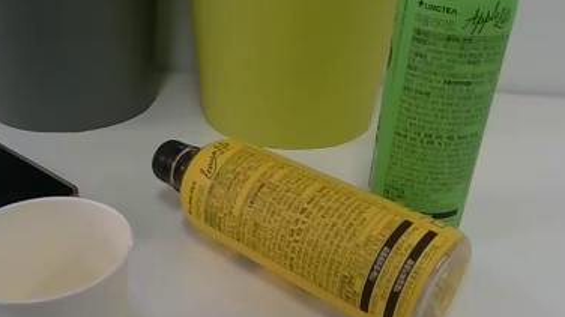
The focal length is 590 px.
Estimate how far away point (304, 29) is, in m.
0.43
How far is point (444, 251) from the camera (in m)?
0.27
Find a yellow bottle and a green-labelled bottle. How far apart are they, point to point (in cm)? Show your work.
Yellow bottle: pixel (401, 275), depth ≈ 27.3 cm
Green-labelled bottle: pixel (454, 18), depth ≈ 29.9 cm
Offset in the image plane ≈ 13.3 cm
Depth offset = 29.9 − 27.3 = 2.6 cm
Distance = √(offset in the image plane² + depth offset²) = √(13.3² + 2.6²) = 13.6 cm
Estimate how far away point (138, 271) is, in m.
0.35
